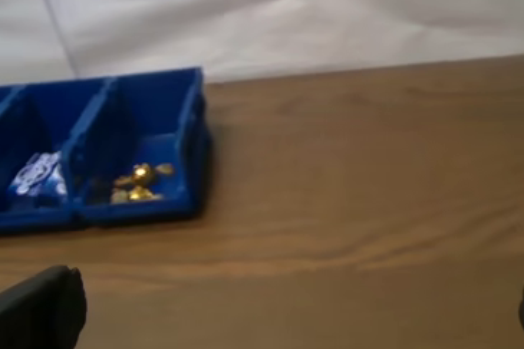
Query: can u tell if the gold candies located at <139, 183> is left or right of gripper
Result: Left
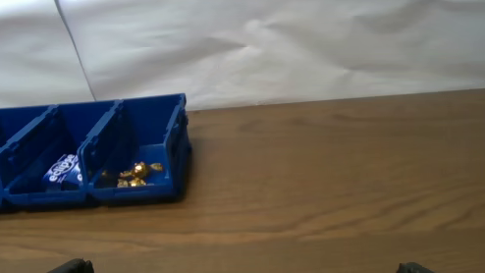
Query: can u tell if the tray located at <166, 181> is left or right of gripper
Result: Left
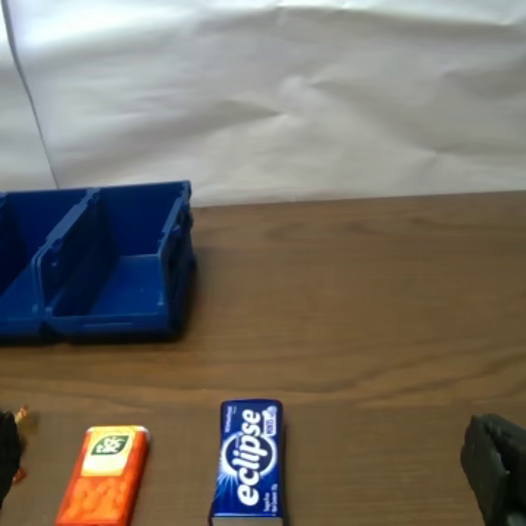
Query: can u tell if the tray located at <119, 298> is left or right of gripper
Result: Left
